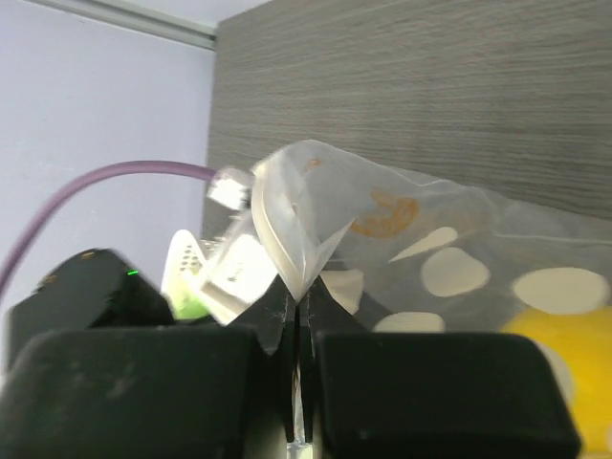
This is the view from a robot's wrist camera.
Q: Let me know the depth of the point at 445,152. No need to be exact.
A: The camera is 10 inches from the point at 445,152.
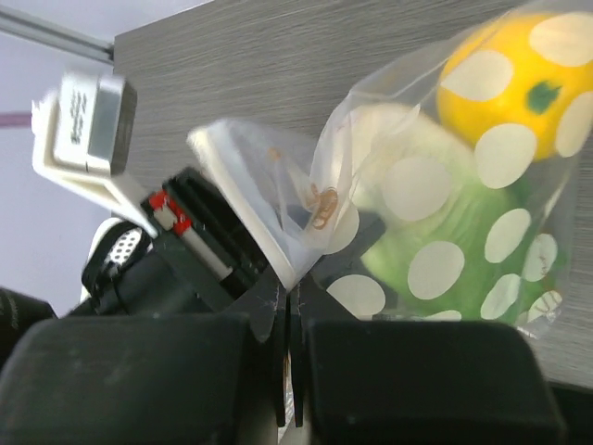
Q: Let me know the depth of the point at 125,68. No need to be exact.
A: The camera is 23 inches from the point at 125,68.
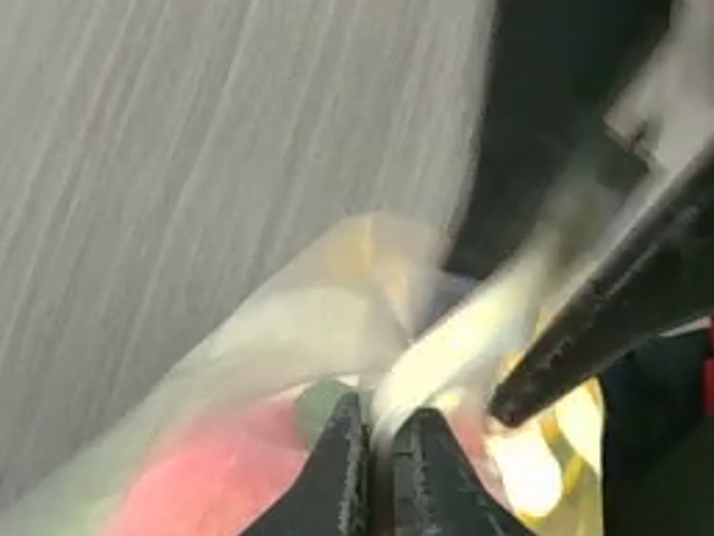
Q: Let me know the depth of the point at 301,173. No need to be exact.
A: The camera is 16 inches from the point at 301,173.
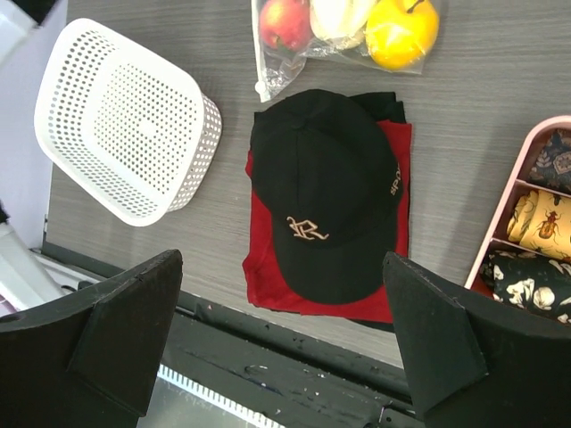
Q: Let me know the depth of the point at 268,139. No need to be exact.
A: The camera is 15 inches from the point at 268,139.
